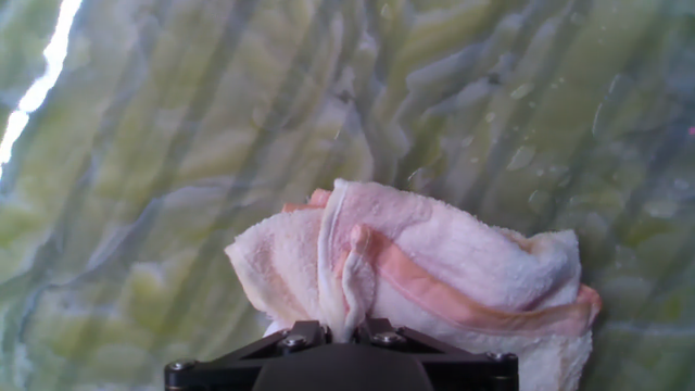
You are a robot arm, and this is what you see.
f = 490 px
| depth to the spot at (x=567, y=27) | 26.2 cm |
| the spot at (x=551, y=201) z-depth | 27.6 cm |
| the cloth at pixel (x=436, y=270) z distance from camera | 20.7 cm |
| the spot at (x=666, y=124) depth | 26.9 cm |
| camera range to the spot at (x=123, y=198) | 28.1 cm |
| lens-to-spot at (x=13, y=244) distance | 28.6 cm |
